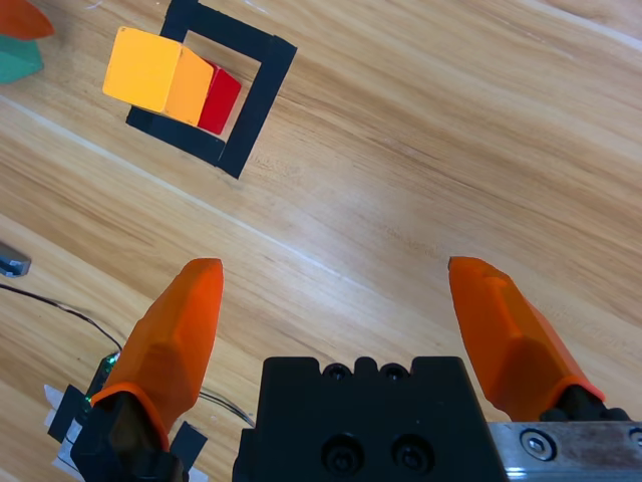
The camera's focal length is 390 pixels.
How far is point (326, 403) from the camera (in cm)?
7.4
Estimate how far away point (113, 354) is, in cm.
32.5
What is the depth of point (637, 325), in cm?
26.1
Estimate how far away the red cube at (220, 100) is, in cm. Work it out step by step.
Real size ≈ 4.2 cm
Endpoints: (213, 133), (227, 72)
Size in the image = √((227 − 213)² + (133 − 72)²) = 63 px
Distance = focal length × real size ÷ size in the image = 390 × 4.2 ÷ 63 = 26.0 cm
